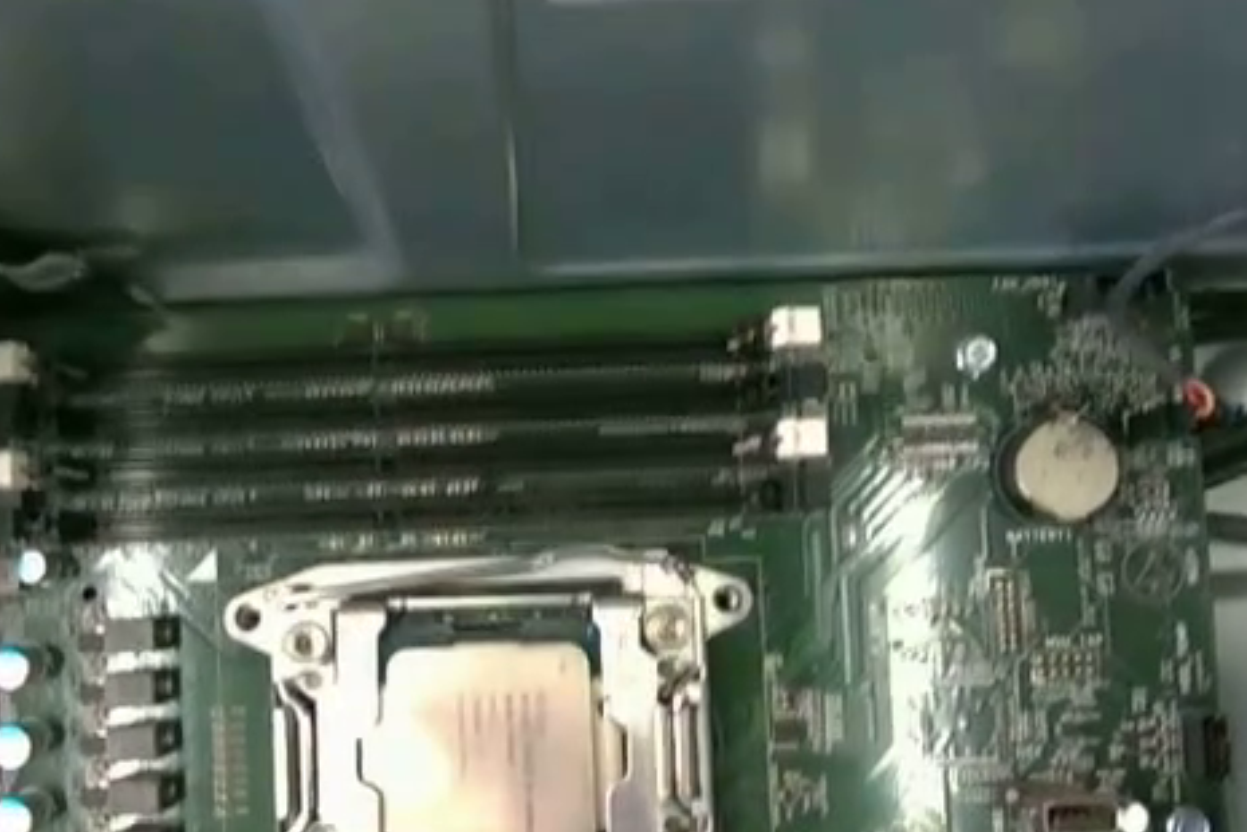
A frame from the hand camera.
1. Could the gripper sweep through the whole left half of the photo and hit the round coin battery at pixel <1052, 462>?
no
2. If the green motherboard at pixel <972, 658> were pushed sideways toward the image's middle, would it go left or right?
left
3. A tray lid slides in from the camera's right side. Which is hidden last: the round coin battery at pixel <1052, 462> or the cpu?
the cpu
